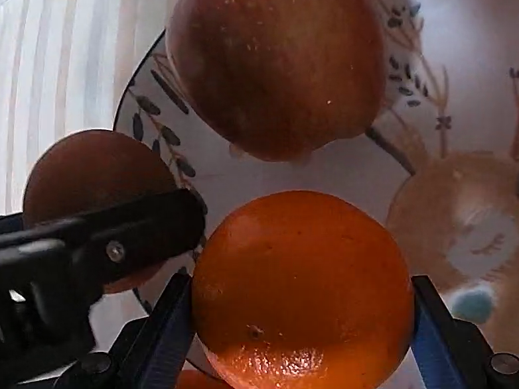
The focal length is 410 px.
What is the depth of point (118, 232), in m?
0.09
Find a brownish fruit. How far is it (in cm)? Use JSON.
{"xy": [274, 39], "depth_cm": 9.6}
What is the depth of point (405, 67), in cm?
14.0
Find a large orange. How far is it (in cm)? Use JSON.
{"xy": [300, 287], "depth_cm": 9.0}
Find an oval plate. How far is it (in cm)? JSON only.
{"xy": [466, 0], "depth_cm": 12.7}
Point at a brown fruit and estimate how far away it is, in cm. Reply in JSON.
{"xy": [89, 171], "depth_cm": 10.5}
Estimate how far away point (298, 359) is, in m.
0.09
